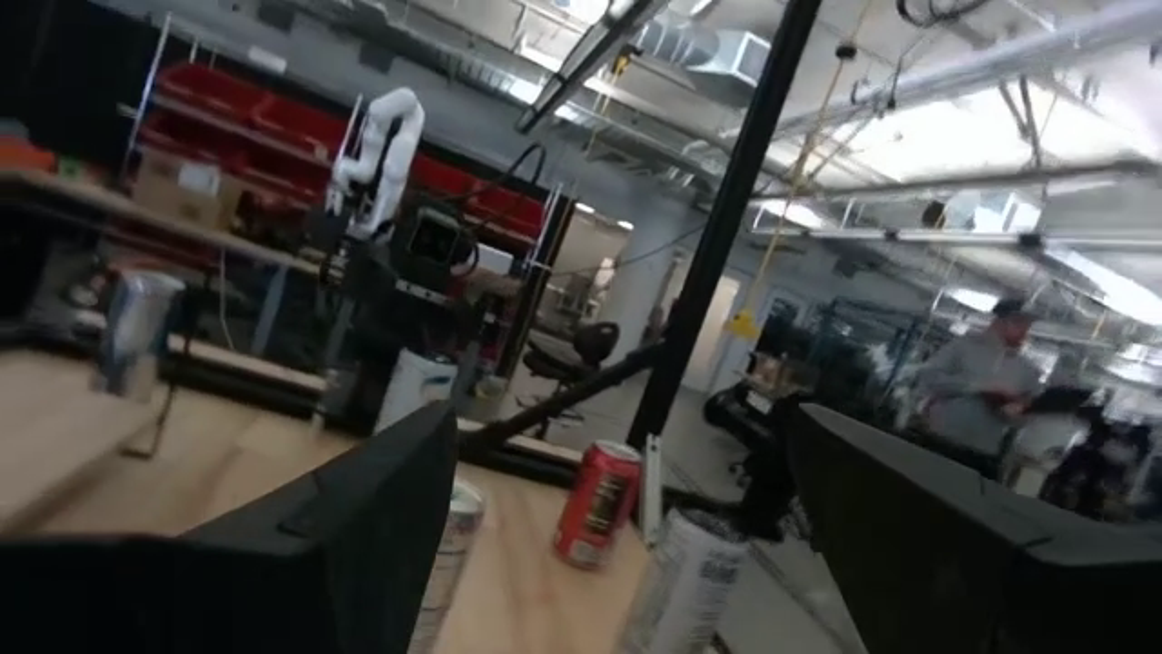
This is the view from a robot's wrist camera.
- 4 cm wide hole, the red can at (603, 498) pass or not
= no
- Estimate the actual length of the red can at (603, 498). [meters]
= 0.133
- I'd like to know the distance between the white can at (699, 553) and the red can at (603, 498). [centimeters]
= 22.4
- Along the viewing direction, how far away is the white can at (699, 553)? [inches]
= 14.8
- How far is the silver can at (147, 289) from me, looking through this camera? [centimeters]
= 55.2
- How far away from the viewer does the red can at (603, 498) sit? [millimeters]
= 591
